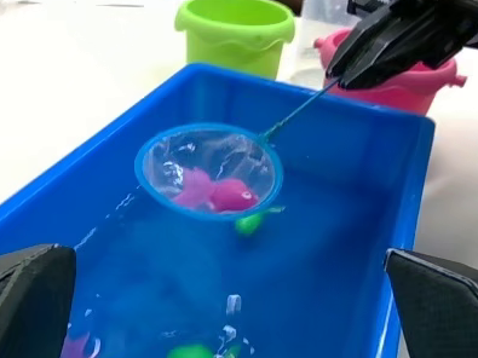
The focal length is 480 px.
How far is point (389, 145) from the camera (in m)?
0.335
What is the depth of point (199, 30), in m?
0.443
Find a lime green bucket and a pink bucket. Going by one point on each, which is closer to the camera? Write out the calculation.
Lime green bucket: at (236, 30), depth ≈ 43.3 cm
Pink bucket: at (424, 85), depth ≈ 34.9 cm
Depths: 34.9 < 43.3
Closer to the camera: pink bucket
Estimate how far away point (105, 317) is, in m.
0.267
